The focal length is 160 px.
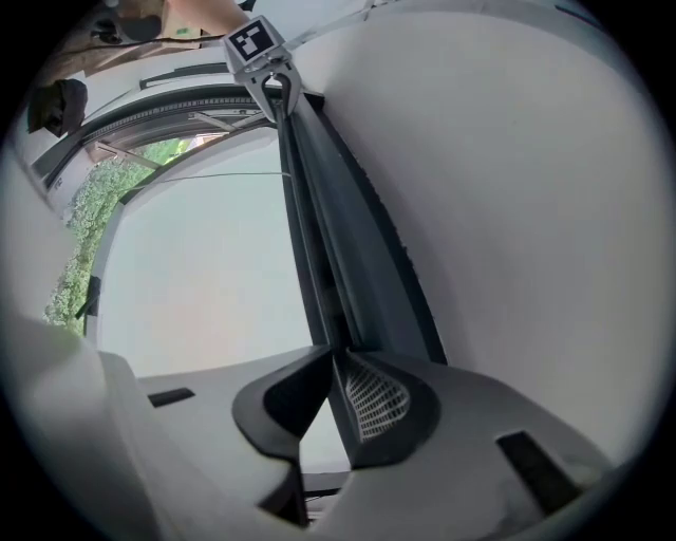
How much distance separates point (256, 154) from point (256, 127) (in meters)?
0.106

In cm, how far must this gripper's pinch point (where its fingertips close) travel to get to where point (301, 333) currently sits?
12.5

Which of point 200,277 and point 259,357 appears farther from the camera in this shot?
point 200,277

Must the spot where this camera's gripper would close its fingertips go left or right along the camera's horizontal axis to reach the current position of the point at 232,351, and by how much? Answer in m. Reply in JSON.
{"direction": "left", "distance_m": 0.152}

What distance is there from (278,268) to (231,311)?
10.2cm

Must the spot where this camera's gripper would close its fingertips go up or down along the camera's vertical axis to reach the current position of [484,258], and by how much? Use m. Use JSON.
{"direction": "up", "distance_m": 0.062}

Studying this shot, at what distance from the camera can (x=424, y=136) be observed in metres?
0.152

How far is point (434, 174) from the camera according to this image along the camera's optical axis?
0.507 feet

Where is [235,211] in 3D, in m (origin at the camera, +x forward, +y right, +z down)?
(0.290, -0.216, -0.116)

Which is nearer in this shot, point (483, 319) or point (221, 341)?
point (483, 319)

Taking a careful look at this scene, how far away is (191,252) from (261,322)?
216 millimetres

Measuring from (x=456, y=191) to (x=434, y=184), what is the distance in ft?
0.100

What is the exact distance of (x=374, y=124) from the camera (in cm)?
22.4

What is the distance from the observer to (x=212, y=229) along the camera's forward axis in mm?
273

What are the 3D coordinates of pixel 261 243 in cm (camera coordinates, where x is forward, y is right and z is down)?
(26.5, -13.6, -4.2)

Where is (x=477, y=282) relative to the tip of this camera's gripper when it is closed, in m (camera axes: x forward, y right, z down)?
(0.022, 0.145, -0.038)

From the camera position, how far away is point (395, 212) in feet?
0.722

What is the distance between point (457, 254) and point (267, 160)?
462 millimetres

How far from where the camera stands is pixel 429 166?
0.518 feet

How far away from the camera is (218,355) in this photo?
194 millimetres

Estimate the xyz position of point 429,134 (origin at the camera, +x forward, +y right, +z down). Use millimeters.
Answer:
(144, 110, -161)

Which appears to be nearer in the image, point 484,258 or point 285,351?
point 484,258

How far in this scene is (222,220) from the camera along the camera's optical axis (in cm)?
28.2

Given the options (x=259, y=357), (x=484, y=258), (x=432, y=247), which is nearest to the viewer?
(x=484, y=258)

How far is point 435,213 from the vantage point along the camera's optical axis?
16.4 cm

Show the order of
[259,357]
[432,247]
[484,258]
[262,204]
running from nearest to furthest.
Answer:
1. [484,258]
2. [432,247]
3. [259,357]
4. [262,204]

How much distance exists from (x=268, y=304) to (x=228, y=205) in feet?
0.801
